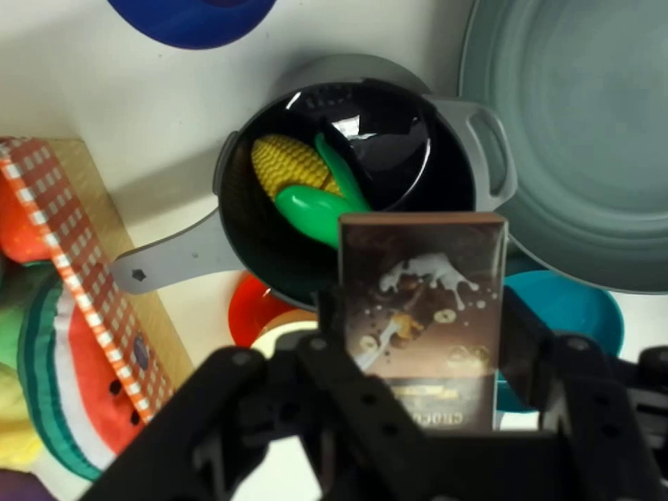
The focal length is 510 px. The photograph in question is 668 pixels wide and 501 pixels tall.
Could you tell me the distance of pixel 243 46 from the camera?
0.276 m

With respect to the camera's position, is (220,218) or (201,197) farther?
(201,197)

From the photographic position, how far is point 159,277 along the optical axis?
0.262 m

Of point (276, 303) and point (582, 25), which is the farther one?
point (276, 303)

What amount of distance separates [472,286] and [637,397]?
0.160 feet

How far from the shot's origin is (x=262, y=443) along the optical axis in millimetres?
118

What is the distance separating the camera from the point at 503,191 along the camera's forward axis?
22.4 cm

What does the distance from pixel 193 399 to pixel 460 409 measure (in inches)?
3.46

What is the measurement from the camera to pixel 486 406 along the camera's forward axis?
156 mm

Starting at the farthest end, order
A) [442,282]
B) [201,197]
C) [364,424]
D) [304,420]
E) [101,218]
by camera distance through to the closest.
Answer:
1. [201,197]
2. [101,218]
3. [442,282]
4. [304,420]
5. [364,424]

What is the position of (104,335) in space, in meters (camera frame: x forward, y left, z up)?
(0.236, 0.108, -0.040)

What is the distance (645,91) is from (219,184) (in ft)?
0.775

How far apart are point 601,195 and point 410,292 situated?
214mm

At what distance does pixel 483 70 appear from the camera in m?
0.269

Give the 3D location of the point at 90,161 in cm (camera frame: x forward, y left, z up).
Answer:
(29.4, 14.3, 5.2)

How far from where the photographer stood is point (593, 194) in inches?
12.14

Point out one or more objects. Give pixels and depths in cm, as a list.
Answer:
- watermelon slice [79, 390]: 24.6 cm
- black pot [392, 159]: 29.6 cm
- choc box [419, 293]: 15.0 cm

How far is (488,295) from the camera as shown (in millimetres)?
150
